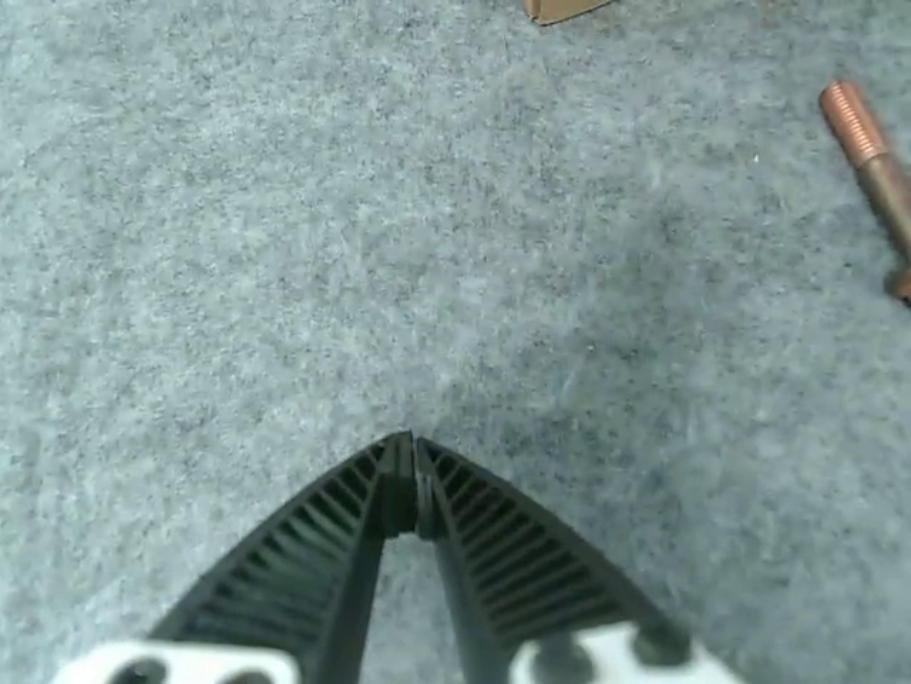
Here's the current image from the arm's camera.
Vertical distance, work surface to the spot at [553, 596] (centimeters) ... 7.6
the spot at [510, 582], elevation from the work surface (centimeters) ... 7.4
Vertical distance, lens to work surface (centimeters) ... 16.5
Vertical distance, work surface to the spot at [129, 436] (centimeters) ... 0.0
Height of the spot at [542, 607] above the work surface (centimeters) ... 7.7
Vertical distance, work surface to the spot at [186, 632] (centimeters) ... 8.1
